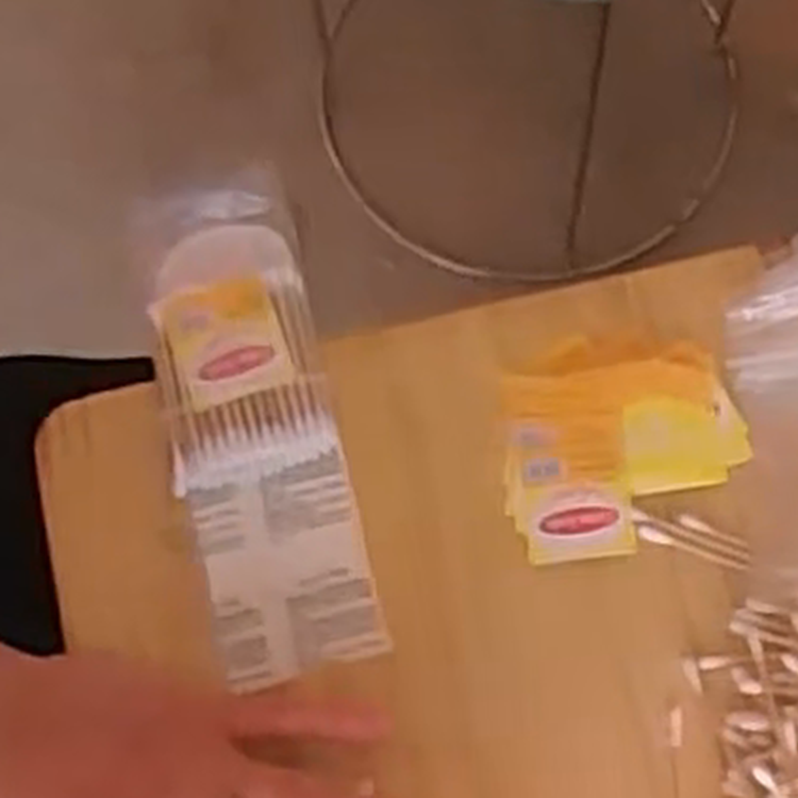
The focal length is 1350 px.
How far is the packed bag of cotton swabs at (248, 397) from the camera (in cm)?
51.1
